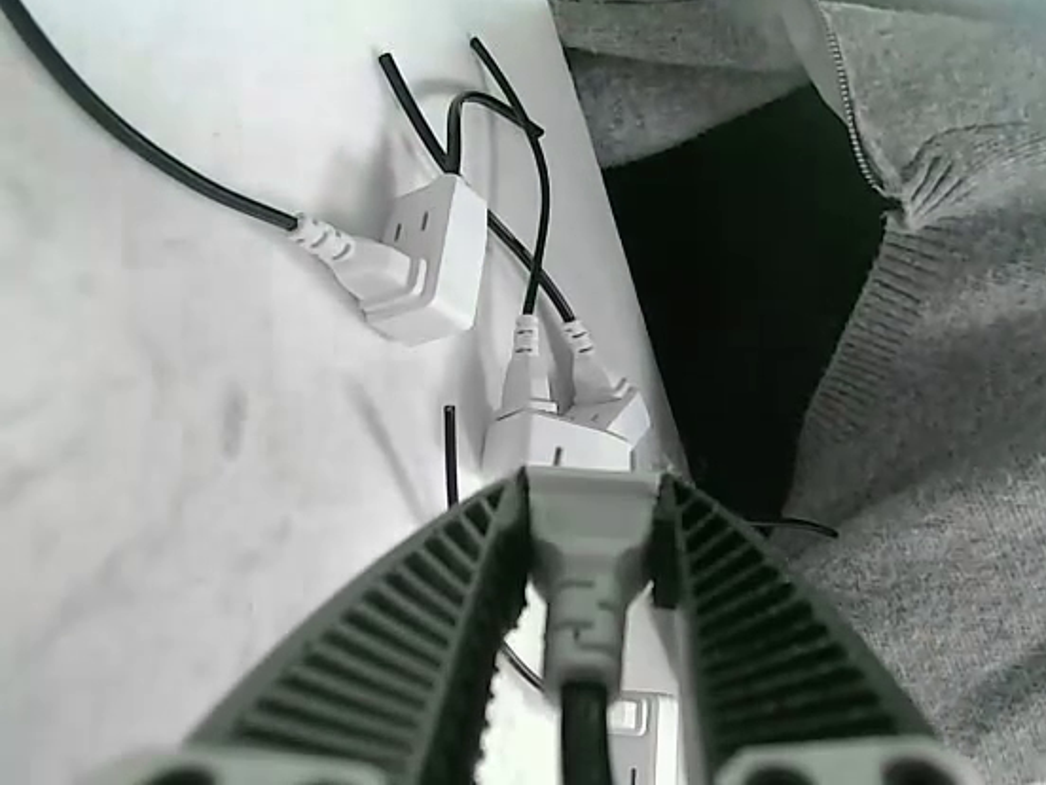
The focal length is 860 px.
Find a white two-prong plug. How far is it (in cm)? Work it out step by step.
Location: (414, 281)
Endpoints: (388, 222), (422, 342)
Apparent size = sqrt((422 - 388)^2 + (342 - 222)^2) = 125 px
Actual size: about 3.7 cm
Depth = focal length * actual size / apparent size = 860 * 3.7 / 125 = 25.5 cm
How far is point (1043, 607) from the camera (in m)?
0.355
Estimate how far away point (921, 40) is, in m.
0.332
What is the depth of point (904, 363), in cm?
37.2
